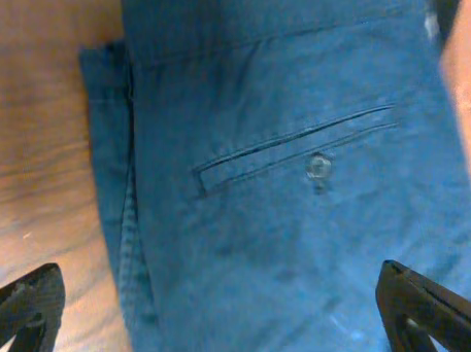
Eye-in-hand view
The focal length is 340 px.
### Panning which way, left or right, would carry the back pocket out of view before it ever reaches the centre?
Left

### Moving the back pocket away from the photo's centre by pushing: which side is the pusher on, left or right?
Left

